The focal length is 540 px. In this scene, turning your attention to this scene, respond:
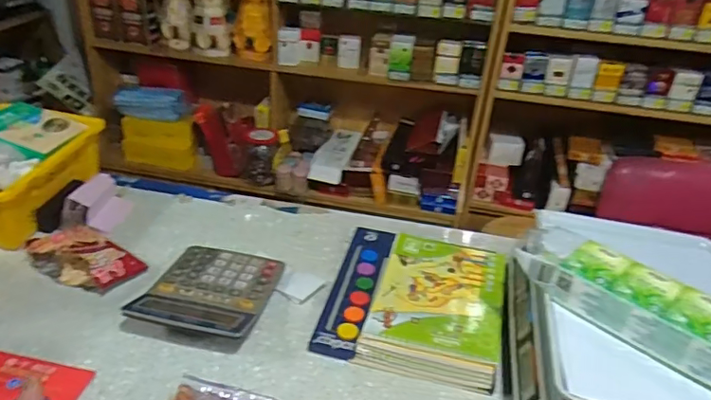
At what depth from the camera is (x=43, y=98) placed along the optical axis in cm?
189.9

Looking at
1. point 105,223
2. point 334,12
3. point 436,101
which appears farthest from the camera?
point 436,101

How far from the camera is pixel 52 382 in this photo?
0.603 m

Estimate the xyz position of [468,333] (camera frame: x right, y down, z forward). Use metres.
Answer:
(0.141, 0.167, 0.674)

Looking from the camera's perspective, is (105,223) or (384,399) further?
(105,223)

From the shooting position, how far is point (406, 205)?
1.641 m

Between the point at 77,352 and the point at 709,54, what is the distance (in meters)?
1.555

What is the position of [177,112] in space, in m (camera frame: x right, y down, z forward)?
(-0.563, -0.277, 1.681)

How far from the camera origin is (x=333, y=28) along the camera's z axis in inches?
62.31

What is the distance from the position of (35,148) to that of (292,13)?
3.087 feet

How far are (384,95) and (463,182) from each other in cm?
39.9

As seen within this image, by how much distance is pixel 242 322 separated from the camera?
0.663 metres

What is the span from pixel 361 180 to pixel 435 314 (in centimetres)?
103.5

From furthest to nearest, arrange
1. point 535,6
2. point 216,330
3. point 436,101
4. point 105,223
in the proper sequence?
point 436,101, point 535,6, point 105,223, point 216,330

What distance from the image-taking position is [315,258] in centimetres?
84.2

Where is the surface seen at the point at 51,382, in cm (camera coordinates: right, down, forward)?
(-35.4, 21.2, 60.3)

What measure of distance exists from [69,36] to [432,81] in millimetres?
1424

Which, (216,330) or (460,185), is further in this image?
(460,185)

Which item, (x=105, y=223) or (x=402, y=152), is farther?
(x=402, y=152)

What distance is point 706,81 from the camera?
1.444 meters

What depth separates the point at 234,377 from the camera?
0.633 m

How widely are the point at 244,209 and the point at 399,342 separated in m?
0.422

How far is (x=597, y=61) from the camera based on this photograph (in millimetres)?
1464
